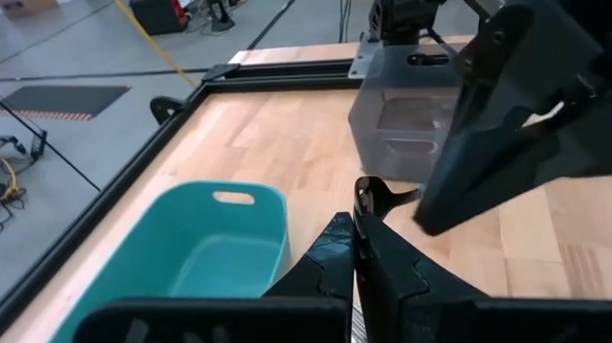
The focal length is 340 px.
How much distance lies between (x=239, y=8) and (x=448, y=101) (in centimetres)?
411.1

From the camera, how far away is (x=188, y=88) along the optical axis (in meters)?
2.752

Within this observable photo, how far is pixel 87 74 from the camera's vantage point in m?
3.451

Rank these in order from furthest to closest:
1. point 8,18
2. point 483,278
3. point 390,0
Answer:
point 8,18 > point 390,0 > point 483,278

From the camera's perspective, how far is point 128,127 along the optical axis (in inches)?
97.74

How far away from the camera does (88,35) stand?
4.489m

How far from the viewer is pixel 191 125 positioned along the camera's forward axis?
0.607m

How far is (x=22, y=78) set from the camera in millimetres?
3752

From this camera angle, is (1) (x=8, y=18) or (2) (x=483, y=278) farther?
(1) (x=8, y=18)

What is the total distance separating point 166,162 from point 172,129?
0.250 feet

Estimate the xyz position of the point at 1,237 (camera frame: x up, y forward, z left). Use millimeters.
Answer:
(-360, 1884, 1642)

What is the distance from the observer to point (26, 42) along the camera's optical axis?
4.355m

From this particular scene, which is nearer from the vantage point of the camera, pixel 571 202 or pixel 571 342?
pixel 571 342

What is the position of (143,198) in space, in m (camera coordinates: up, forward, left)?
(-0.039, 0.492, 0.231)

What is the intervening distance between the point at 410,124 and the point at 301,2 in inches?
147.00

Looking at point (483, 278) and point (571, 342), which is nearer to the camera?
point (571, 342)

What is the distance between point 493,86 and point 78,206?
226.0 cm

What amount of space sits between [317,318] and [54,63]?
495.0cm

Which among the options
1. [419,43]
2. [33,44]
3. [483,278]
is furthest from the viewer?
[33,44]

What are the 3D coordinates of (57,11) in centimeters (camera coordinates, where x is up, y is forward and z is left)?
(239.5, 517.8, 370.0)

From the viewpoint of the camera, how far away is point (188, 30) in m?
3.835

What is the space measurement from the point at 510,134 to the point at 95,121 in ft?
10.071

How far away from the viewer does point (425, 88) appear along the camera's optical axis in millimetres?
500
